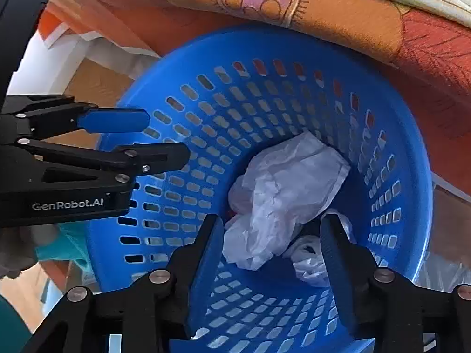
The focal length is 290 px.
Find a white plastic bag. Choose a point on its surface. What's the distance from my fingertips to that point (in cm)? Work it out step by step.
Where the fingertips would meet: at (274, 226), depth ≈ 12.9 cm
White plastic bag: at (294, 178), depth ≈ 35.7 cm
Forward = object depth - fingertip depth = 35.7 - 12.9 = 22.8 cm
Right of the fingertips ≈ 2.7 cm
Down from the fingertips ≈ 0.1 cm
Total distance = √(forward² + right² + down²) = √(22.8² + 2.7² + 0.1²) = 23.0 cm
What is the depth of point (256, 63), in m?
0.231
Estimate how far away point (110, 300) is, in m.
0.067
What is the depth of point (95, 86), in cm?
66.6
